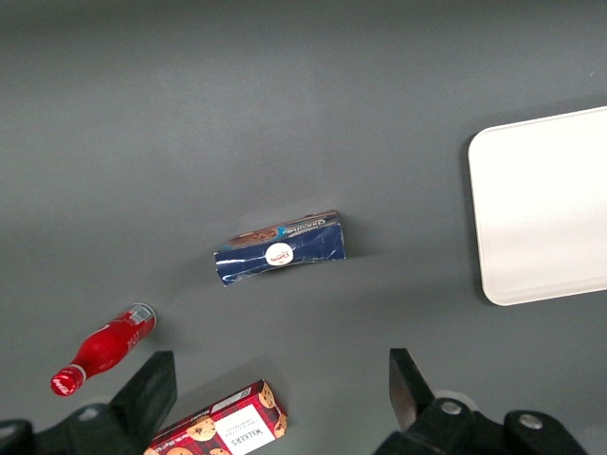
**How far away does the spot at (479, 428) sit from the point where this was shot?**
around 99 mm

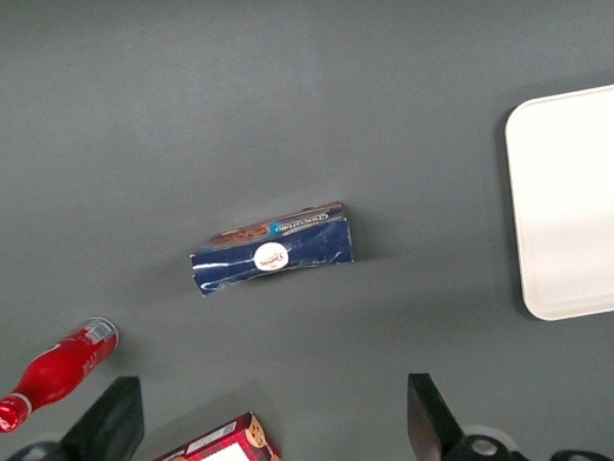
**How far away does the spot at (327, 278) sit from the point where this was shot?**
around 510 mm

